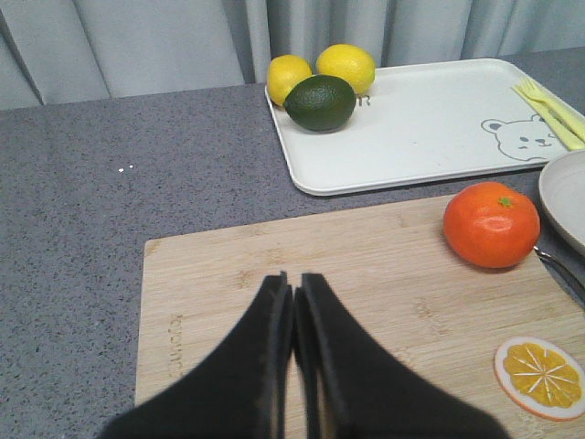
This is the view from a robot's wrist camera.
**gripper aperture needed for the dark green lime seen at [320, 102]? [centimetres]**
About 8 centimetres.

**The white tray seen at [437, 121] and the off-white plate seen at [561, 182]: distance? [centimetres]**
About 16 centimetres.

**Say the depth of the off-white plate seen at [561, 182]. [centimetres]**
About 47 centimetres.

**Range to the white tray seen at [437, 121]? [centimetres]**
About 57 centimetres.

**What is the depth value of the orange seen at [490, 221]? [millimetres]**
About 348 millimetres.

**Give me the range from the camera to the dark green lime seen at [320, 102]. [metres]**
About 0.51 metres.

